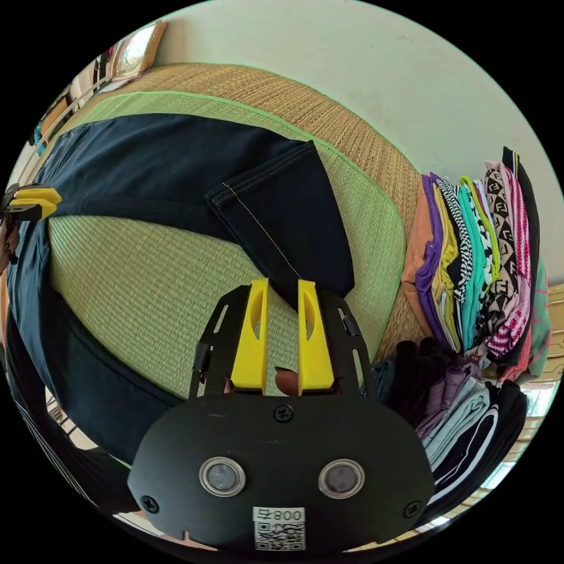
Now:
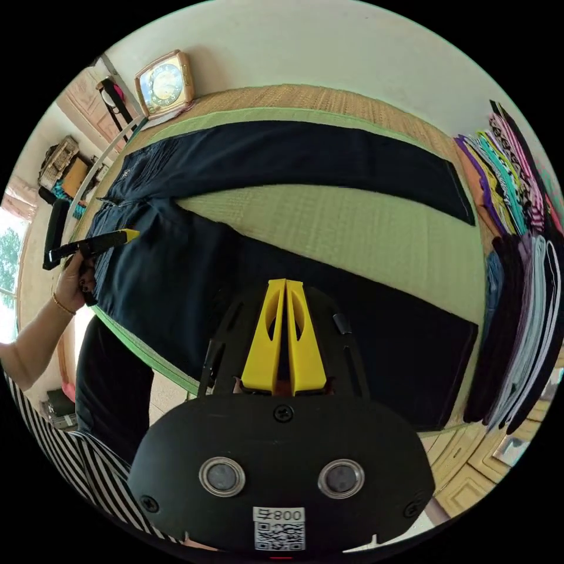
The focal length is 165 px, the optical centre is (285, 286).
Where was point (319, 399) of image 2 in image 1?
on the gripper
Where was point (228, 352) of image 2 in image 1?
on the gripper
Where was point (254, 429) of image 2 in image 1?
on the gripper
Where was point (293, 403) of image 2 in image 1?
on the gripper
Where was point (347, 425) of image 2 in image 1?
on the gripper
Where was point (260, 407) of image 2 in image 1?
on the gripper
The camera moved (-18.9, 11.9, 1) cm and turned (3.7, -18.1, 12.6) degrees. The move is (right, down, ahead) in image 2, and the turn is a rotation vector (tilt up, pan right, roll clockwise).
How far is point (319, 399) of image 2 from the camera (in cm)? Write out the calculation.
In image 1: it moves with the camera, so can't triangulate
Depth by eye ~ 4.8 cm
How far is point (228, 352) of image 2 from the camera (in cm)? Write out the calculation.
In image 1: it moves with the camera, so can't triangulate
Depth by eye ~ 6.9 cm
